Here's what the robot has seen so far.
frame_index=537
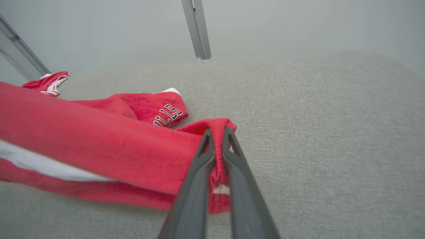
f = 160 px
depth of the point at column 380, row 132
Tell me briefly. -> It's 20.2cm away.
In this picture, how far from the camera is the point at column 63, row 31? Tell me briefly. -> I'd say 77.7cm.
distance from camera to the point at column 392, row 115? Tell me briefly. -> Estimated at 21.7cm.
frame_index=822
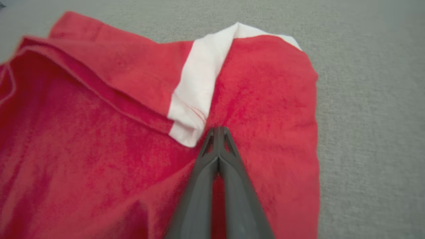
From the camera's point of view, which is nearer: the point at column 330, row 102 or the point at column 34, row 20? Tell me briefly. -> The nearer one is the point at column 330, row 102.
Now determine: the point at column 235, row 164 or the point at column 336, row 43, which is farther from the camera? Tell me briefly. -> That's the point at column 336, row 43.
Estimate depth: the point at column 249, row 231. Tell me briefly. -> Around 4.9cm.
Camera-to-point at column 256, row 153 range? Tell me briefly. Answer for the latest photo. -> It's 10.0cm away.
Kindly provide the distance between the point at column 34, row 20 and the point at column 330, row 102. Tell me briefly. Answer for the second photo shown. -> I'd say 41.7cm.
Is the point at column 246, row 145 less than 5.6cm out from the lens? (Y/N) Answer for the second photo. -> N
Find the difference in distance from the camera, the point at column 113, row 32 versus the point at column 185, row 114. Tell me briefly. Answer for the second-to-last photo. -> By about 48.0cm.
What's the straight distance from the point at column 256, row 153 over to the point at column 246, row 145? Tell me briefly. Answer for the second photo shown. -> Straight line: 0.8cm.
